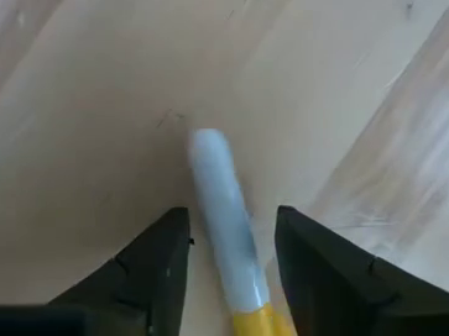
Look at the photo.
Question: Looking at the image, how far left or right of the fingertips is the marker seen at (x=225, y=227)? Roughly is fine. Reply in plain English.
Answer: Roughly 3 mm left for the marker seen at (x=225, y=227).

